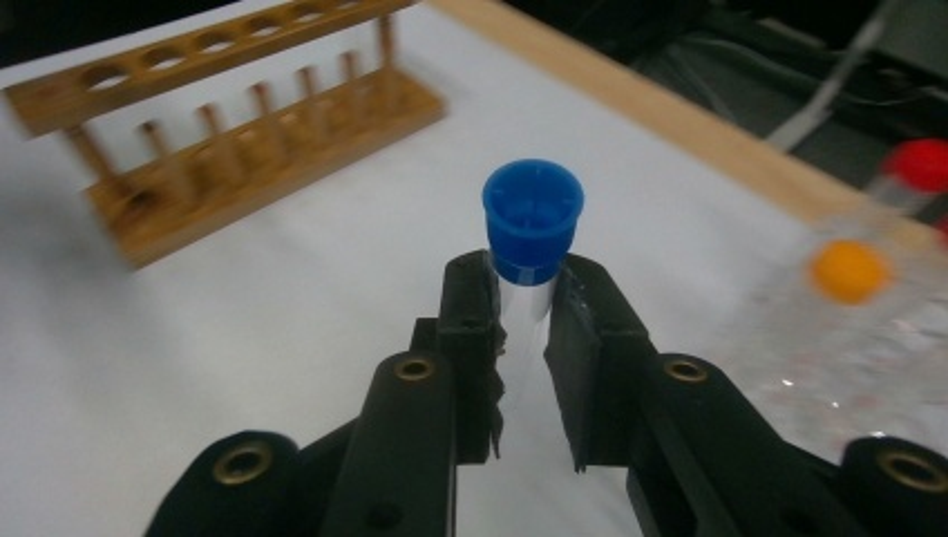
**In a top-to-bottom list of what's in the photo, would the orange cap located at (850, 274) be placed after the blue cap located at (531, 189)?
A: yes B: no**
A

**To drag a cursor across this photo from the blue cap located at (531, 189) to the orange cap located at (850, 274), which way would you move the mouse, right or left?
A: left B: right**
B

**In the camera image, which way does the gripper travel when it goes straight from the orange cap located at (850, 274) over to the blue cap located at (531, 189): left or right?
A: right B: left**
B

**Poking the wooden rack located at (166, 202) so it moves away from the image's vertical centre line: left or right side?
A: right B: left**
A

